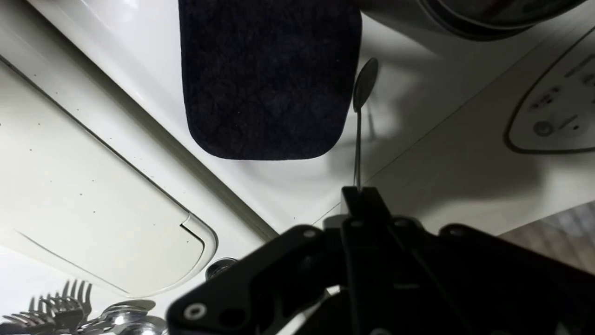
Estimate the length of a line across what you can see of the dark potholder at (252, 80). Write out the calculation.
Real span ≈ 15.5 cm
Edge pixels: (182, 80), (353, 80)
Span in the image = 353 - 182 = 171 px
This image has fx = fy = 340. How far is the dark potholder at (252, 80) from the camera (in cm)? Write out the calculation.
Distance from the camera = focal length · real span / span in the image = 340 · 15.5 / 171 = 30.8 cm
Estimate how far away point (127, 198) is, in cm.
30.0
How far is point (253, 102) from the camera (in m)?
0.300
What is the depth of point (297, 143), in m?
0.337
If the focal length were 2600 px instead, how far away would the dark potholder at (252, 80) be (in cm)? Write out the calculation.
Distance from the camera = focal length · real span / span in the image = 2600 · 15.5 / 171 = 235.7 cm
